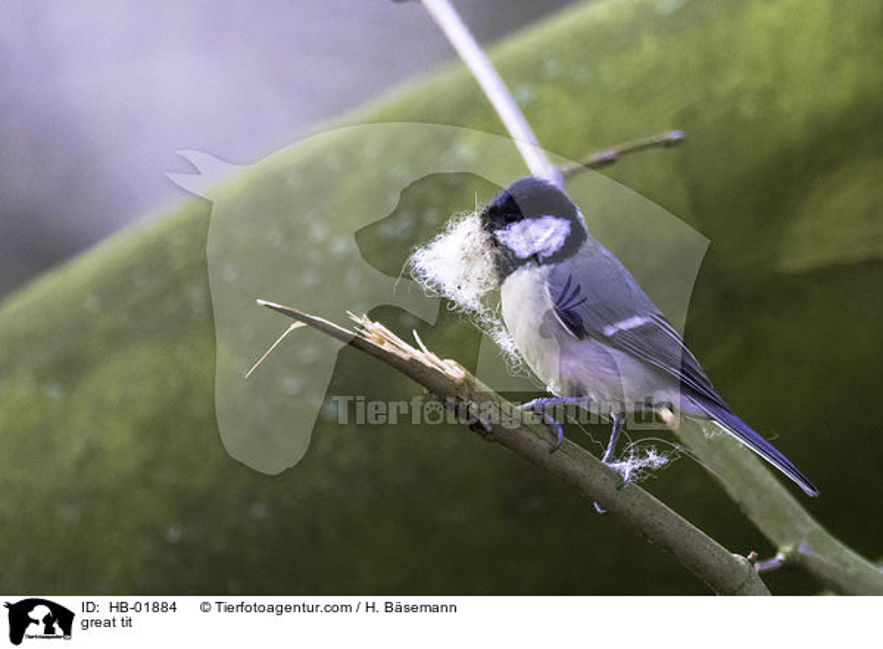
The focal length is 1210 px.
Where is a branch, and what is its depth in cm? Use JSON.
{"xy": [542, 455], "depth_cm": 33.5}
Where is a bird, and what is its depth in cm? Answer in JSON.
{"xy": [596, 321], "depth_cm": 39.1}
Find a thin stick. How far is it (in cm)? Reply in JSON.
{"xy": [621, 152], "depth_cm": 40.6}
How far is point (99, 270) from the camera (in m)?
0.505
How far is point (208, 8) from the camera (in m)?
0.514
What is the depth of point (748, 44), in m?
0.502
